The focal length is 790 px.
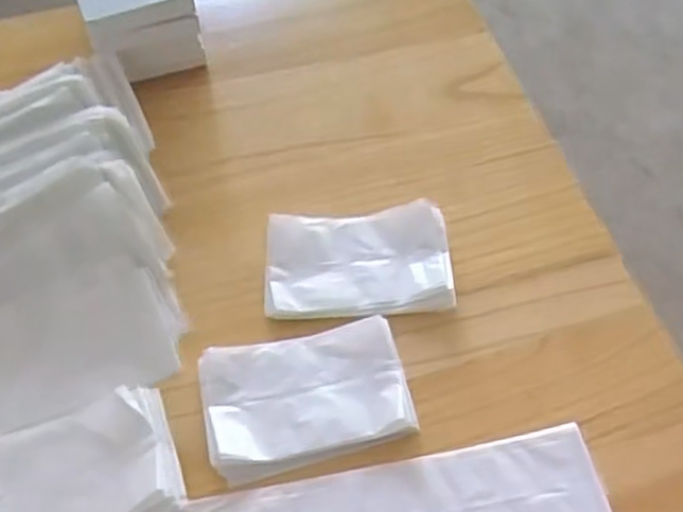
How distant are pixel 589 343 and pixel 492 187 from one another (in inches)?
5.72

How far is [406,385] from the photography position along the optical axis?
505 millimetres

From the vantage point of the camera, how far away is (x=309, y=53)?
2.259ft

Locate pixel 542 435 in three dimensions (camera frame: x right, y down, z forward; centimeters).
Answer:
(12.6, 11.2, 49.3)

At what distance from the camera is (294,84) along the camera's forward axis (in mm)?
675

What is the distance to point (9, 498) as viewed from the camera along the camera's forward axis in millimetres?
479

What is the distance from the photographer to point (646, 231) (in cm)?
117.8

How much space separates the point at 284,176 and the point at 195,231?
0.085 metres

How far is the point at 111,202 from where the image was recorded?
0.536 metres

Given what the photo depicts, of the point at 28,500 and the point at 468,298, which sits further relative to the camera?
the point at 468,298

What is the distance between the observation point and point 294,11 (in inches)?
27.97

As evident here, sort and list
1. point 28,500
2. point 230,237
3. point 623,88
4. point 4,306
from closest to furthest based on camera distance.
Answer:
point 28,500 < point 4,306 < point 230,237 < point 623,88

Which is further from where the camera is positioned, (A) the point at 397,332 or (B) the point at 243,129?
(B) the point at 243,129

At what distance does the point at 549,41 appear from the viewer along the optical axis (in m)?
1.373

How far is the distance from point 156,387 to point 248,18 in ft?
1.162

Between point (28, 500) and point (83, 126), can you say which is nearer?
point (28, 500)

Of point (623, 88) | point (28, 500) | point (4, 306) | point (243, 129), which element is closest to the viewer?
point (28, 500)

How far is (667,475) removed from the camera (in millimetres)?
479

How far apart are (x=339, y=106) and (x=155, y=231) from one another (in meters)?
0.201

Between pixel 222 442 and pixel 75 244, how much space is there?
16.8 centimetres

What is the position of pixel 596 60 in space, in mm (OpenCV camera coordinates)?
(437, -334, 1352)

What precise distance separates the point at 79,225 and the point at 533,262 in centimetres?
31.5

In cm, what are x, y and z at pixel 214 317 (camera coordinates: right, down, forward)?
(-8.8, 4.3, 55.2)
